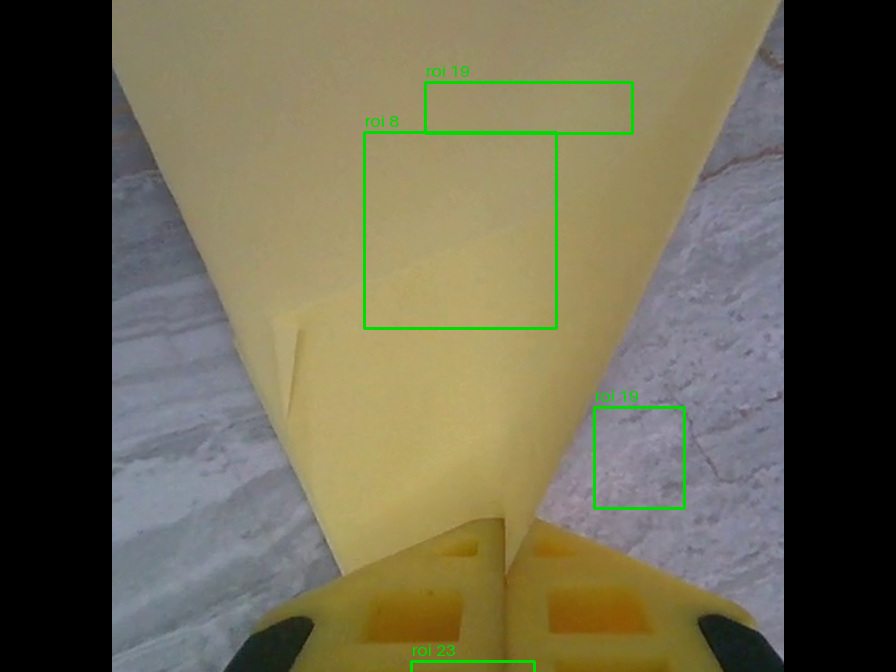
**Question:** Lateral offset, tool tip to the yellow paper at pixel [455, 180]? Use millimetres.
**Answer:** 7 millimeters left

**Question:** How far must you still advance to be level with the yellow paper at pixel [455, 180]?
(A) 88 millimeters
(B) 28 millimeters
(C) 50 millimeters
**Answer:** (B) 28 millimeters

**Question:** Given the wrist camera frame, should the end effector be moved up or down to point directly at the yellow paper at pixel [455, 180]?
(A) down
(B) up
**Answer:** (B) up

